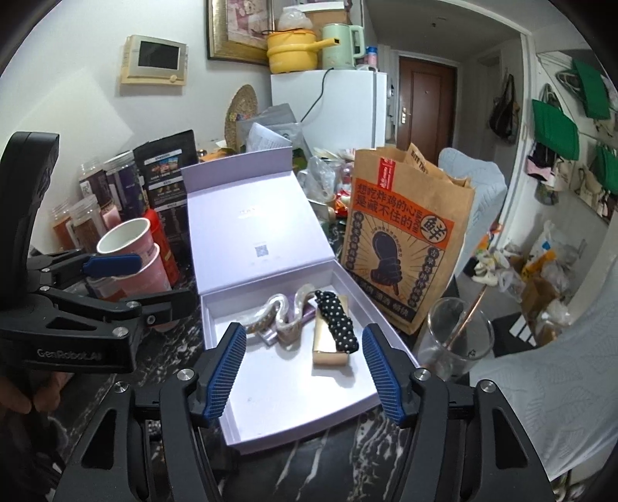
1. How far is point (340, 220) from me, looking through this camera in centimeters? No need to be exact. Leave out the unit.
58
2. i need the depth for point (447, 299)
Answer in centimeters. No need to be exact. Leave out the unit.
23
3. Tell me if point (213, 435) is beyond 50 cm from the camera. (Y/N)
N
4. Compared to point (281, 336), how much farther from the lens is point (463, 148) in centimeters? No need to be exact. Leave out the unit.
211
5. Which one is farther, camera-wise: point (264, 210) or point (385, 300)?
point (264, 210)
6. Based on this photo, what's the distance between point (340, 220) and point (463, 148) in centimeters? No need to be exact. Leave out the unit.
313
